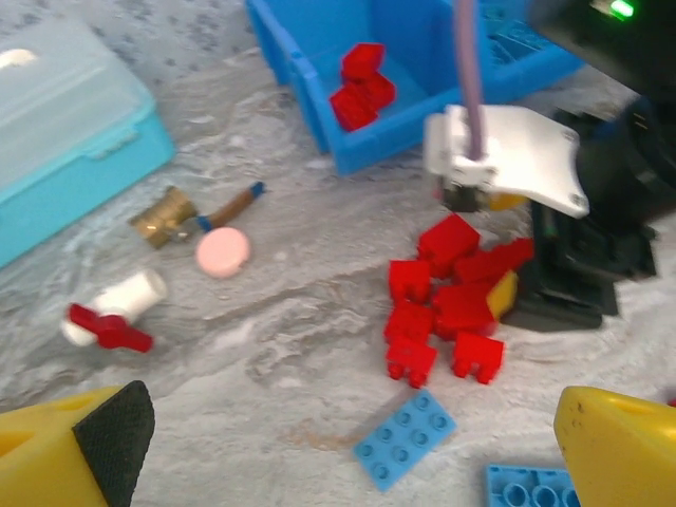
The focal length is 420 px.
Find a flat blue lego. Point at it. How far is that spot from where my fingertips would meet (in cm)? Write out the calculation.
Where the fingertips would meet: pixel (348, 410), depth ~ 9.3 cm
Flat blue lego: pixel (404, 437), depth ~ 26.8 cm
Forward = object depth - fingertip depth = 26.8 - 9.3 = 17.5 cm
Right of the fingertips ~ 3.8 cm
Down from the fingertips ~ 8.4 cm
Distance = sqrt(forward**2 + right**2 + down**2) = sqrt(17.5**2 + 3.8**2 + 8.4**2) = 19.8 cm
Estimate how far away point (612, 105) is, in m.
0.412
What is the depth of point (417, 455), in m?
0.261
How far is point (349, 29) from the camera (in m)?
0.514
